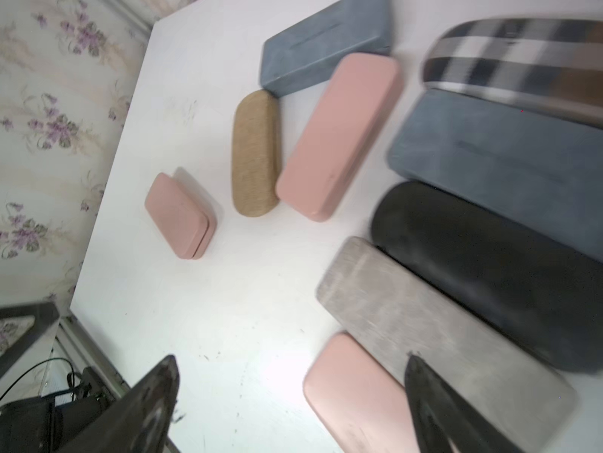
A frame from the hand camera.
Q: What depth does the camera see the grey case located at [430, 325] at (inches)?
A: 7.3
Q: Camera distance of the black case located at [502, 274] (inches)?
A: 6.8
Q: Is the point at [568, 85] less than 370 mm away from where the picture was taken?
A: Yep
